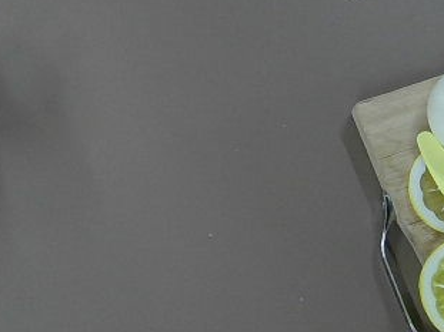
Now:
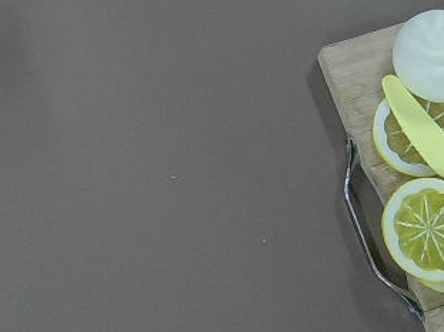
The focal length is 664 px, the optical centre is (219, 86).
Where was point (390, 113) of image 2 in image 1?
[425, 170]
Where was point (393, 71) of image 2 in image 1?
[428, 128]
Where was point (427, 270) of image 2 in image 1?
out of view
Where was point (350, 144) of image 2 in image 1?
[386, 201]
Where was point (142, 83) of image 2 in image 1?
[178, 140]
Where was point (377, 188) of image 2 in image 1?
[414, 247]
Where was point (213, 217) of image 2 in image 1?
[250, 275]
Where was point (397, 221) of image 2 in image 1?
[435, 283]
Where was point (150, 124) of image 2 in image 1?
[187, 182]
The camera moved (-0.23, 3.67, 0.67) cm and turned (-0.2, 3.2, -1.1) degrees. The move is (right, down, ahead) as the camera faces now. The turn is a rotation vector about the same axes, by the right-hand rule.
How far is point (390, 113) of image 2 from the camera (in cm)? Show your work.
In image 1: (425, 170)
Lens distortion: small
Corrected for the turn = (425, 170) rotated by (0.2, -3.2, 1.1) degrees = (383, 170)
Disparity in y = 170 - 113 = 57 px
Pixels from centre = 170 - 86 = 84 px
Depth = (focal length * move down - pixels from centre * move ahead) / disparity = (664 * 3.67 - 84 * 0.67) / 57 = (2436.88 - 56.28) / 57 = 2380.6 / 57 = 41.8 cm
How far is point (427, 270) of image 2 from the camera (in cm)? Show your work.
In image 1: out of view, so can't triangulate
Depth ~ 37.6 cm
